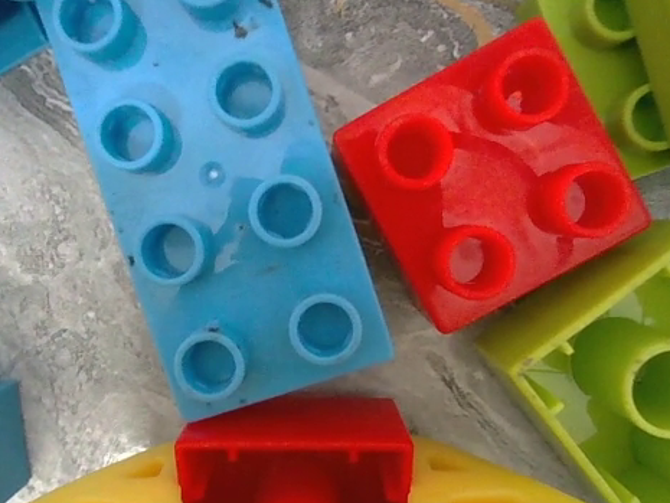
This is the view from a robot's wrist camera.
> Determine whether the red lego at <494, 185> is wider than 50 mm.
no
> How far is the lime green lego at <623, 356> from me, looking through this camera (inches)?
Roughly 2.9 in from the viewpoint.
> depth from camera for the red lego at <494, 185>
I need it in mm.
The red lego at <494, 185> sits about 74 mm away.
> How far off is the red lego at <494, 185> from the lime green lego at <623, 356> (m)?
Roughly 0.028 m.
